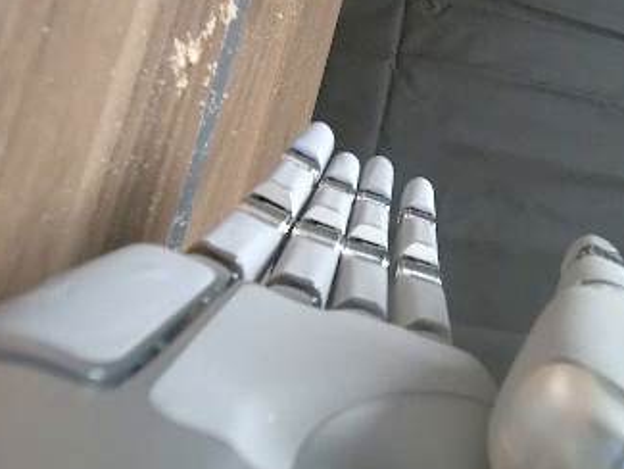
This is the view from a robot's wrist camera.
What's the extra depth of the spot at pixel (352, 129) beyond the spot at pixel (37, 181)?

approximately 0.365 meters

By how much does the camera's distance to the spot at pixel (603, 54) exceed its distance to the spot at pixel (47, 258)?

approximately 0.289 meters

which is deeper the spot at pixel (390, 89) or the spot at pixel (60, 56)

the spot at pixel (390, 89)

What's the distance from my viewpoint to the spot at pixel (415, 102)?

approximately 0.510 meters

